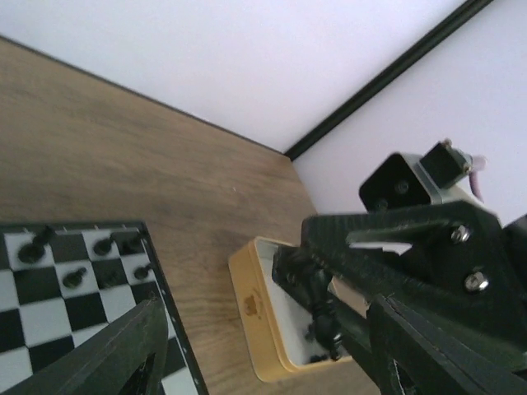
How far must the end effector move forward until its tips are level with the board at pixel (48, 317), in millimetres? 123 mm.
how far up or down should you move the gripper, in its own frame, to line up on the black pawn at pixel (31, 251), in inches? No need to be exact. Down by 3 in.
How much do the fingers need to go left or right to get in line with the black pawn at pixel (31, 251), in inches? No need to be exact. Left by 8 in.
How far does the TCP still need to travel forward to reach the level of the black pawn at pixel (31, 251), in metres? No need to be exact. 0.16 m.
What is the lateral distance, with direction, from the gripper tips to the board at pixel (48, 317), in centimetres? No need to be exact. Left by 18 cm.
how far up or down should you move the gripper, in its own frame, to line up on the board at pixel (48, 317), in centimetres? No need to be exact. Down by 12 cm.
